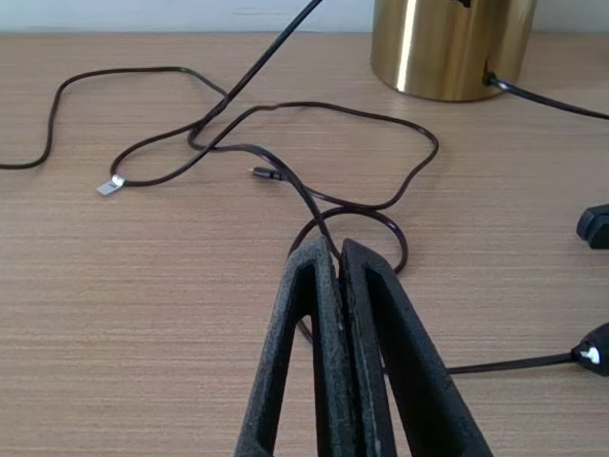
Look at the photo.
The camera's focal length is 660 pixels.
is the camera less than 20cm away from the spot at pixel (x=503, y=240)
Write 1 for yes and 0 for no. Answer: 0
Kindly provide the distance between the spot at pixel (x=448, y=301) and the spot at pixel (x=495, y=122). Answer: 18.4cm.
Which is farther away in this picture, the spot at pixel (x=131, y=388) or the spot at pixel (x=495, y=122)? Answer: The spot at pixel (x=495, y=122).
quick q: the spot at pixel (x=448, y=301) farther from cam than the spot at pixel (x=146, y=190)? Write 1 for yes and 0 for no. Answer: 0
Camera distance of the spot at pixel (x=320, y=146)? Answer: 48.2cm.
